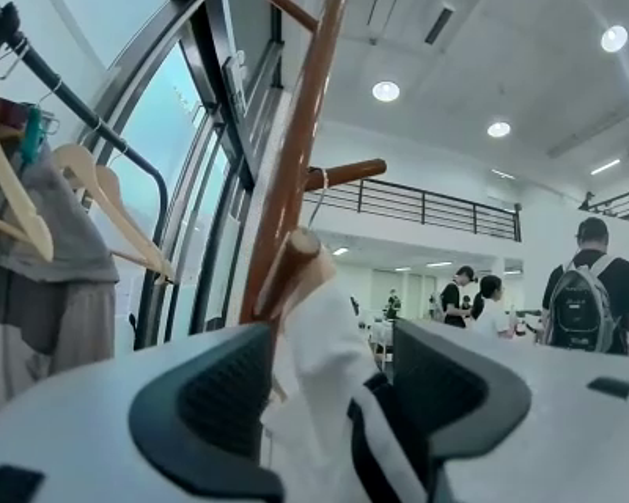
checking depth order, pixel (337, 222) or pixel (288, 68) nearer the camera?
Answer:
pixel (288, 68)
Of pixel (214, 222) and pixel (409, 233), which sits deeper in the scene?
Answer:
pixel (409, 233)
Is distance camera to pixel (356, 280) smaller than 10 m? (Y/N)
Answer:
Y
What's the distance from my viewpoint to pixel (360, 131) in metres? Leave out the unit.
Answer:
5.05
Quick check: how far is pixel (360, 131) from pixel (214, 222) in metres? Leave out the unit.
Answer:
4.35
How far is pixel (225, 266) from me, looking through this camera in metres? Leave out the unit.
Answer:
2.87
